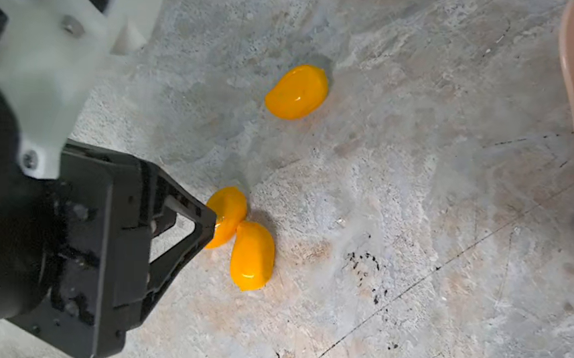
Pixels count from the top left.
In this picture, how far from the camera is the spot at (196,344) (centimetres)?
28.3 cm or so.
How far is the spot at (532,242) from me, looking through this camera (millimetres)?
231 mm, roughly.
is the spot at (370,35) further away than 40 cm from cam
nope
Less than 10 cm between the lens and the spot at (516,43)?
nope
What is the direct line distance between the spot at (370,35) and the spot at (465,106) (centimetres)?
Somewhere around 7.3 cm.
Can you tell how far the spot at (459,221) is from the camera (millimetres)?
Depth: 246 mm.
